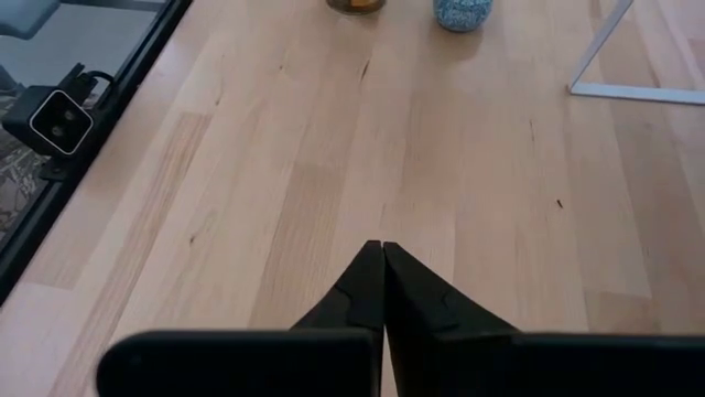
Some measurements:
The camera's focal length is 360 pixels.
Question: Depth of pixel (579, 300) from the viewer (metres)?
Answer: Around 0.255m

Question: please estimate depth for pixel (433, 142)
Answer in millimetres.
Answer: Around 325mm

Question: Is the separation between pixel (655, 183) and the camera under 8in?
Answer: No

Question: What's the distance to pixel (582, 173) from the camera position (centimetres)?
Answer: Around 30.5cm

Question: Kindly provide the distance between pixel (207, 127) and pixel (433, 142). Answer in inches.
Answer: Around 8.4in

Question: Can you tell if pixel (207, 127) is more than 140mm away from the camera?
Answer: Yes

